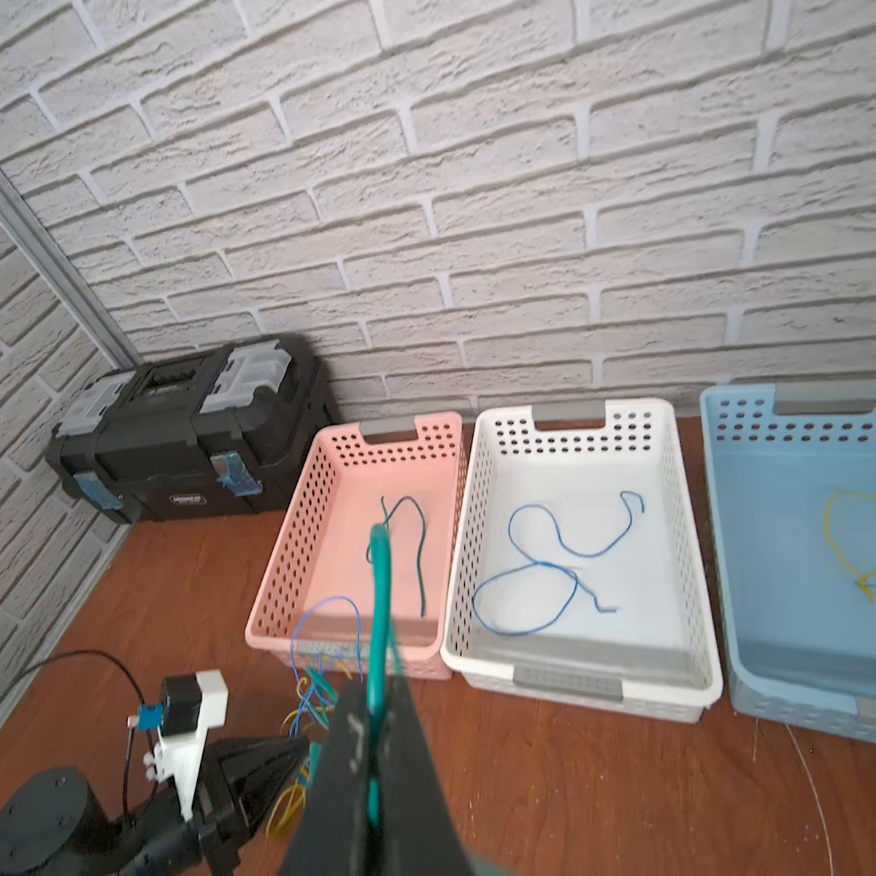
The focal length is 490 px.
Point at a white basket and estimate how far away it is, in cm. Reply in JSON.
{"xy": [635, 661], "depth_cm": 44.6}
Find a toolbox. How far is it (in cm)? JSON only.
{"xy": [182, 436], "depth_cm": 63.7}
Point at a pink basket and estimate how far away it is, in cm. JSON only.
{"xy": [397, 458], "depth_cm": 68.6}
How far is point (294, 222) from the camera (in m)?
0.630
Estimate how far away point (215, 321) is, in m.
0.790
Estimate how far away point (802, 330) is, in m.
0.530
